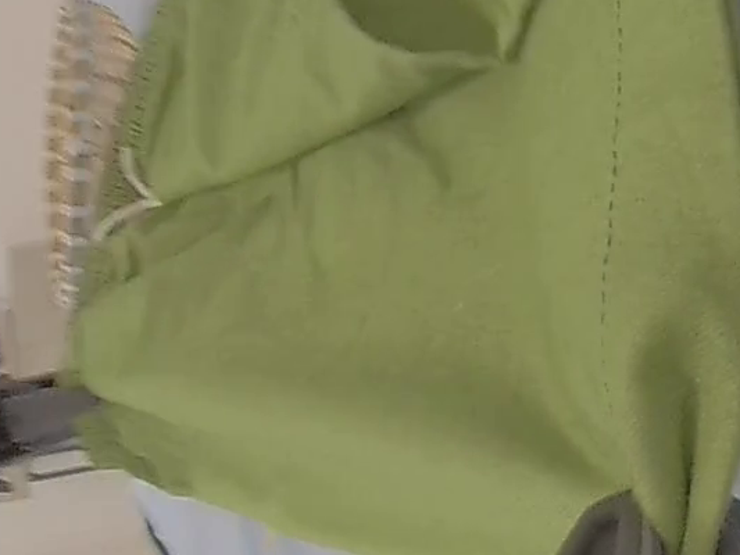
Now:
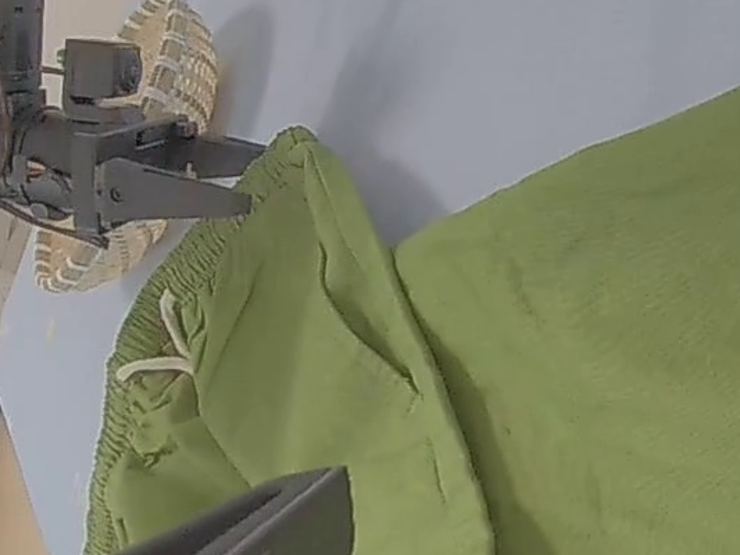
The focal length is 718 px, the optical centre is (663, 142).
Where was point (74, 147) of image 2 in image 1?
moved
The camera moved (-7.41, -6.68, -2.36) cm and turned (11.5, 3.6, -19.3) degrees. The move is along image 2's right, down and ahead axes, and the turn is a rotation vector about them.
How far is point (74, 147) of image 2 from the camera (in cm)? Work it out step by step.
Match in image 1: it moved, so can't triangulate
Depth by eye ≈ 29.5 cm
